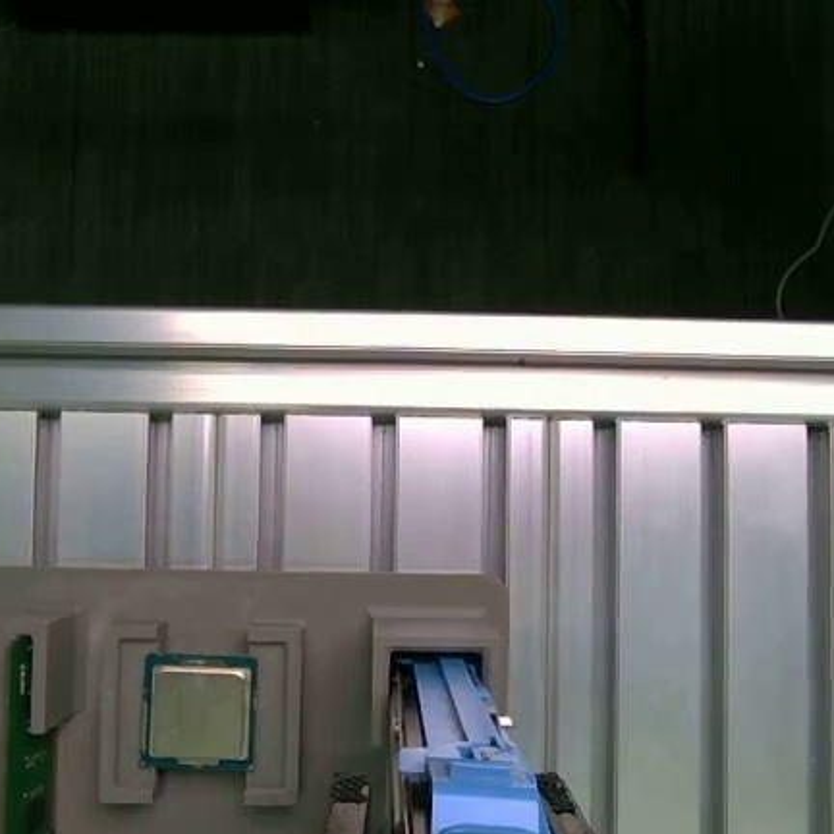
1. open gripper how much for the processor chip? Give it in centimeters.
Looks like 3.6 cm.
2. What's the distance to the green memory stick from the camera position? Give it in centimeters.
The camera is 23.9 cm from the green memory stick.
3. Say which is more distant from the camera: the processor chip or the blue rail.
The processor chip.
